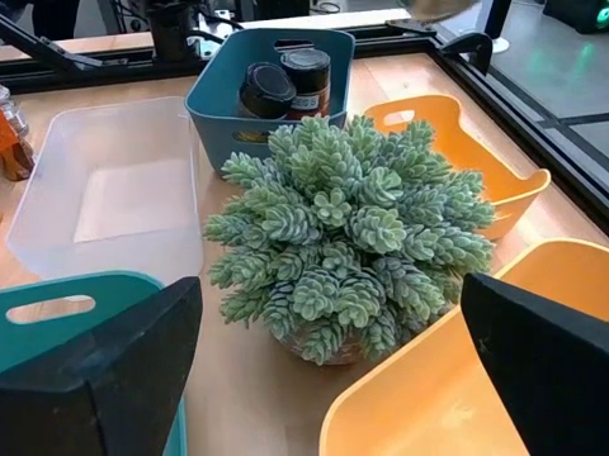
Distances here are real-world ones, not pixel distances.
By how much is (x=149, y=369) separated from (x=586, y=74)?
9.807ft

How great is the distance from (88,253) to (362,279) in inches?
7.26

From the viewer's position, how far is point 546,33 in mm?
2834

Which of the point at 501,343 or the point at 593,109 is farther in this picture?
the point at 593,109

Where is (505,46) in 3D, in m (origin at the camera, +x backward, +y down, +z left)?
(-2.663, -1.164, -1.283)

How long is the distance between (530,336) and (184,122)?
1.258 feet

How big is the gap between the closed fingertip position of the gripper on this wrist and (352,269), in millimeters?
82

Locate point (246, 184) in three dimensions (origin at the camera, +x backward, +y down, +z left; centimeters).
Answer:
(-21.4, -2.3, 3.0)

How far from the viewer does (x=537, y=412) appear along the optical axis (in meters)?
0.080

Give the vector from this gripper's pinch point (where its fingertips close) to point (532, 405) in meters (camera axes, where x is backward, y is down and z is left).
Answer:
(0.028, 0.016, -0.039)

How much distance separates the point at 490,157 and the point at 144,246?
29.8cm

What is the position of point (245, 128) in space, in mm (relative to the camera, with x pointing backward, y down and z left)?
(-338, -82, 49)

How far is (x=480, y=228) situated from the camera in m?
0.214

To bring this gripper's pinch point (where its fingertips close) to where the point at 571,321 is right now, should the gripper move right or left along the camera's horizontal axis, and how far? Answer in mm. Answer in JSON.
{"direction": "right", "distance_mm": 43}

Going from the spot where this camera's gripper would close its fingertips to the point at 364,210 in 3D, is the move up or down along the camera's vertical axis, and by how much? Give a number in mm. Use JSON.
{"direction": "up", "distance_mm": 26}

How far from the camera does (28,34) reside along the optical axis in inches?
19.64

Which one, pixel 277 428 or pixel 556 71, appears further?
pixel 556 71

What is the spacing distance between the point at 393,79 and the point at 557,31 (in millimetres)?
3031

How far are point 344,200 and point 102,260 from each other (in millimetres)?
177

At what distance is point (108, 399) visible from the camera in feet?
0.209

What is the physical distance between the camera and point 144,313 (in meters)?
0.082

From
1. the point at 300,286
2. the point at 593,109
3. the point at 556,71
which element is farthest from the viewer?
the point at 556,71

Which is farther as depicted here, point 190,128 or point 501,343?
point 190,128

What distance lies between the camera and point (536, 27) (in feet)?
9.550

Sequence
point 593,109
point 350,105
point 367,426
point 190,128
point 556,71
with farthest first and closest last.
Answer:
point 556,71
point 593,109
point 350,105
point 190,128
point 367,426

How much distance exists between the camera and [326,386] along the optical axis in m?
0.256

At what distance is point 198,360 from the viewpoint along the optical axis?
0.271 meters
